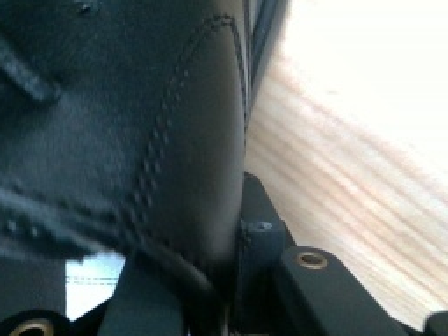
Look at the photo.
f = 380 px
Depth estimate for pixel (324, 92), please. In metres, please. 0.137 metres
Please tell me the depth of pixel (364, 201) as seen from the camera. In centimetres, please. 13.5 centimetres
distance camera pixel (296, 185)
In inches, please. 5.6 inches
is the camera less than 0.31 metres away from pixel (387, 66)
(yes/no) Yes
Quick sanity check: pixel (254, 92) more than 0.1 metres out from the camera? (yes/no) Yes
